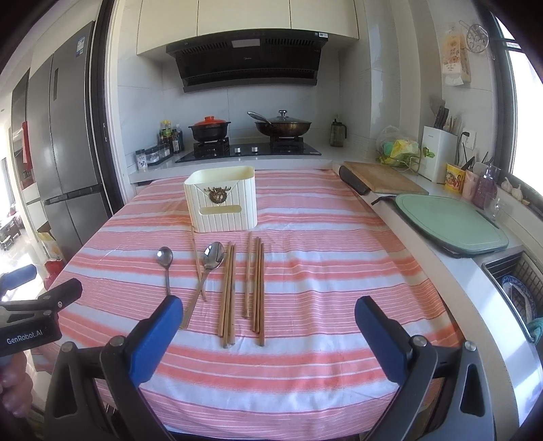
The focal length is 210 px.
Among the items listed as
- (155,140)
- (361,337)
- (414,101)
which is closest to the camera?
(361,337)

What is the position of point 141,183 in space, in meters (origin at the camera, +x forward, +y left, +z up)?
(0.927, 0.662, 0.271)

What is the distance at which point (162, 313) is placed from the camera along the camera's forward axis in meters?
0.089

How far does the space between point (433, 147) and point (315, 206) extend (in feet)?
2.186

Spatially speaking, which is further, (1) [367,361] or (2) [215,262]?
(2) [215,262]

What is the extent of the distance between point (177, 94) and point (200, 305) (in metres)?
1.497

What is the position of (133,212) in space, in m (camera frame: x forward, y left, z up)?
(0.606, 0.462, 0.076)

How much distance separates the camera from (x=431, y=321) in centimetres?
23.6

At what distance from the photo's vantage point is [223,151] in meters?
1.089

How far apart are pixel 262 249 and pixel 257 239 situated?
0.040 metres

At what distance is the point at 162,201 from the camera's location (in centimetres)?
66.7

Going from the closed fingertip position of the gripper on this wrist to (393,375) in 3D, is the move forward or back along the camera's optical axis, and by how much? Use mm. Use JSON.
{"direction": "back", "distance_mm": 70}

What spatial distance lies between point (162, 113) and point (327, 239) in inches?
56.76

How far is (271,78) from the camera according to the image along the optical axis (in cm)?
106.0

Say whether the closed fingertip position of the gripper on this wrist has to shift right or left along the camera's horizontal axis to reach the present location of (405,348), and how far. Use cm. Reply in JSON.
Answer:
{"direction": "right", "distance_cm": 5.3}

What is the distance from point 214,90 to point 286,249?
1.327 meters

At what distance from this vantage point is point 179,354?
0.741 feet

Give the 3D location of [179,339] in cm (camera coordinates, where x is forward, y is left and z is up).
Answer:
(24.8, 12.5, -14.7)

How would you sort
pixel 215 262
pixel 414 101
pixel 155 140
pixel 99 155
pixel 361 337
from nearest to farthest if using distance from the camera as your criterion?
pixel 361 337 < pixel 215 262 < pixel 414 101 < pixel 99 155 < pixel 155 140

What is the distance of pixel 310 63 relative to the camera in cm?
94.8

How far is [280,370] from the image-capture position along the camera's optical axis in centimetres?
21.2

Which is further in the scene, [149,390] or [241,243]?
[241,243]

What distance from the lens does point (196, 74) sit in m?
0.972

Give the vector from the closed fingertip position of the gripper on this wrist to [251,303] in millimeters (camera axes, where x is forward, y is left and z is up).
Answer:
(181, 26, -70)

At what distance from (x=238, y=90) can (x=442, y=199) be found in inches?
53.02

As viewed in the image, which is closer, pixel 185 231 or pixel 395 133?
pixel 185 231

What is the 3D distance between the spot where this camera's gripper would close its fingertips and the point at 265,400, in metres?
0.162
